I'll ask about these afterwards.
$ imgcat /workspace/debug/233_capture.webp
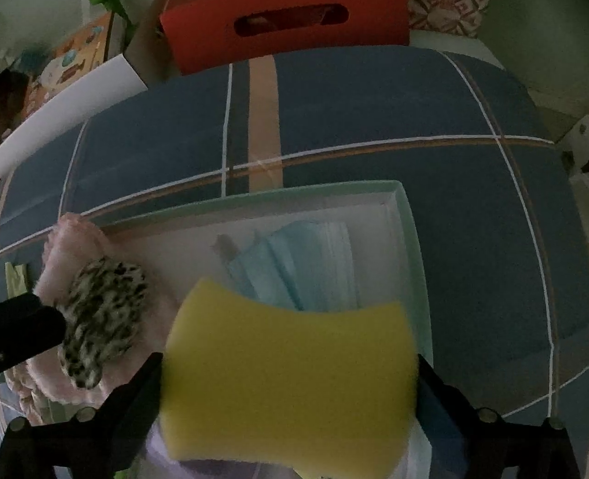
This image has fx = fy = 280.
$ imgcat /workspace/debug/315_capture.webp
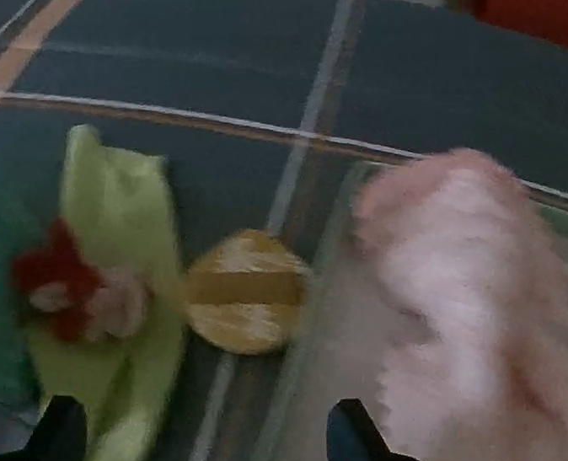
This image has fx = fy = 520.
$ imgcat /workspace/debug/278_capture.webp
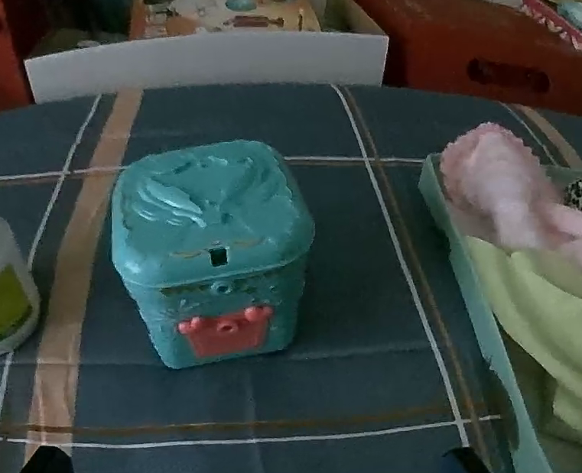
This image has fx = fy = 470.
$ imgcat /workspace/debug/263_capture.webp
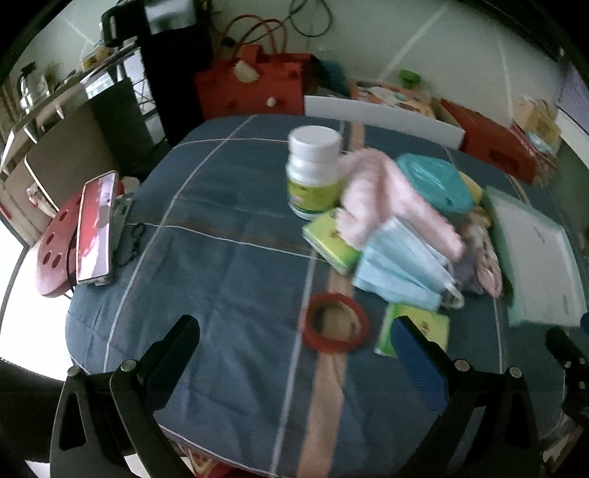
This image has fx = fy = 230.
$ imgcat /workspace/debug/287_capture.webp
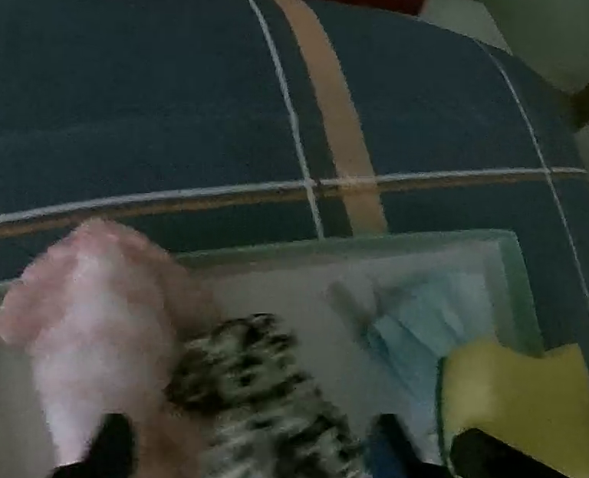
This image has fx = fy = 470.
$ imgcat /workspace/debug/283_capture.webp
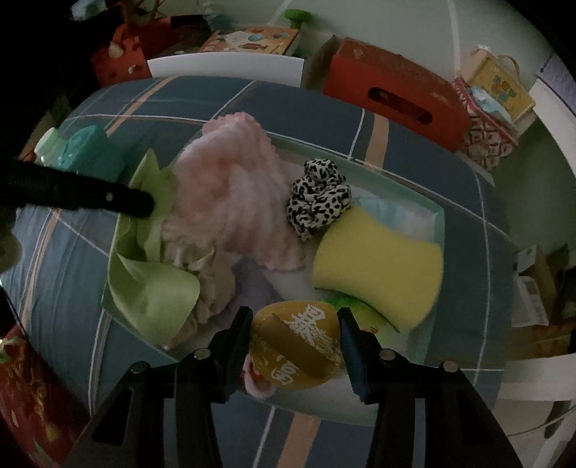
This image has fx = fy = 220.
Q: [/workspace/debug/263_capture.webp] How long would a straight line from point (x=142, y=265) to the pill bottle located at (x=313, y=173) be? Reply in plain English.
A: The straight-line distance between point (x=142, y=265) and the pill bottle located at (x=313, y=173) is 9.9 inches.
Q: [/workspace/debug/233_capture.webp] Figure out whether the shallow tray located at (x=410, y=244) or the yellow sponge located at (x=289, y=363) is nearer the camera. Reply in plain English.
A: Of the shallow tray located at (x=410, y=244) and the yellow sponge located at (x=289, y=363), the one nearer the lens is the yellow sponge.
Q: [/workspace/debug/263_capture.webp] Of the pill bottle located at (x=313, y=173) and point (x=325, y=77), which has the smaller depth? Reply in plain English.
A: Between the pill bottle located at (x=313, y=173) and point (x=325, y=77), the one more in the foreground is the pill bottle located at (x=313, y=173).
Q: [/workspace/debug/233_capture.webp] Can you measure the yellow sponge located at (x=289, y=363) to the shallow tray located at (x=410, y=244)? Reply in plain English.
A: The segment joining the yellow sponge located at (x=289, y=363) and the shallow tray located at (x=410, y=244) has a length of 4.2 inches.
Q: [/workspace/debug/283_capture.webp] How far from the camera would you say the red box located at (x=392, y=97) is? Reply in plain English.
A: The depth of the red box located at (x=392, y=97) is 13.3 inches.
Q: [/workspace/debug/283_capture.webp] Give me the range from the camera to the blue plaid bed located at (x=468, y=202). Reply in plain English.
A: The estimated depth of the blue plaid bed located at (x=468, y=202) from the camera is 10.1 inches.
